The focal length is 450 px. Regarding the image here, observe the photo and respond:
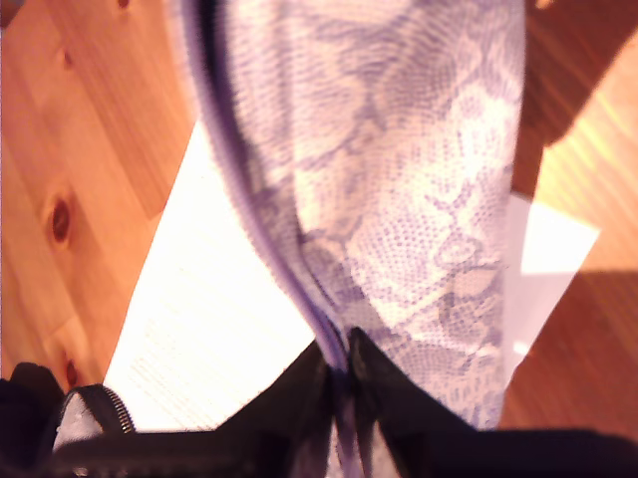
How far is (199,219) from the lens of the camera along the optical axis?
10.49 inches

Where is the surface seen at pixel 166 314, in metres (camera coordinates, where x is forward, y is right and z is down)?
(0.281, -0.099, 0.043)

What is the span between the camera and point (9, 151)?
0.346 m

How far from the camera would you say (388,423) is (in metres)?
0.081

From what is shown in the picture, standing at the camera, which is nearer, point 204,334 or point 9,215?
point 204,334

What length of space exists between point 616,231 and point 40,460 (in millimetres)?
345

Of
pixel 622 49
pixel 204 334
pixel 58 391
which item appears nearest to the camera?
pixel 622 49

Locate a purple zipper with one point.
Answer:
(262, 230)

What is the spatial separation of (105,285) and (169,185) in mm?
87

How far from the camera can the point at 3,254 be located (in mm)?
354

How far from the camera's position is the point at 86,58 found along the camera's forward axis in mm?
304

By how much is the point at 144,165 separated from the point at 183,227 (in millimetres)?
50

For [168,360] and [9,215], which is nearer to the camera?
[168,360]

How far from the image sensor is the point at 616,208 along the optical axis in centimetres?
17.5

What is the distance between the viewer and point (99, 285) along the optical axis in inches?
12.08

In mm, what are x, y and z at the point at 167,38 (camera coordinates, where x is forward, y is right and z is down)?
(272, -95, -124)

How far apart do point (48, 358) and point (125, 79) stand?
0.686ft

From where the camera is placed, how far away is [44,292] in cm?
33.3
